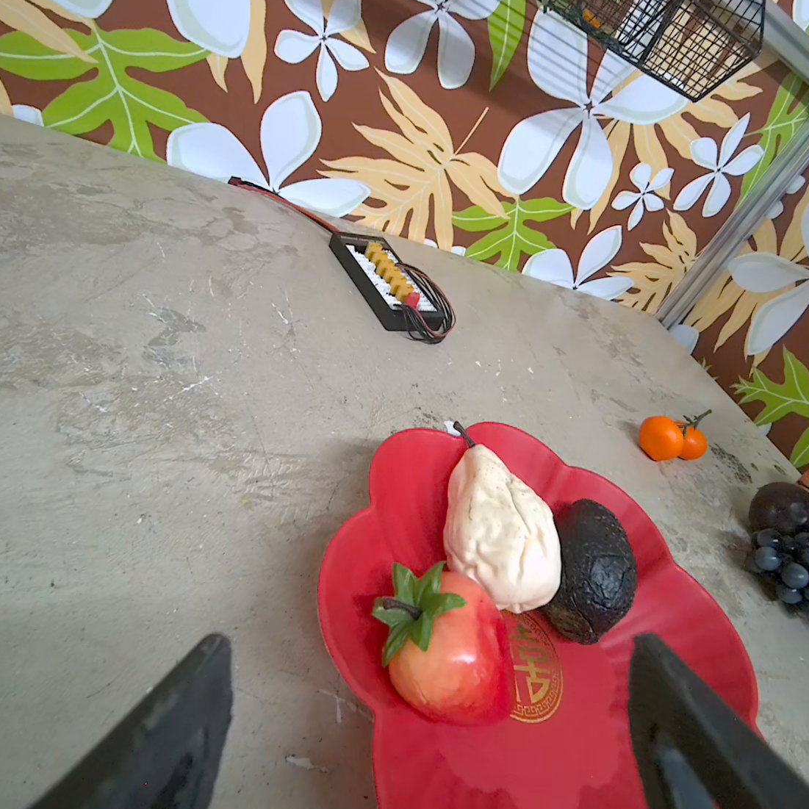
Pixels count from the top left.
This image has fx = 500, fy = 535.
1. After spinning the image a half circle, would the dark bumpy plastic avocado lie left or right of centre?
left
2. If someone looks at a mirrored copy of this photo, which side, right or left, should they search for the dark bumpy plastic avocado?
left
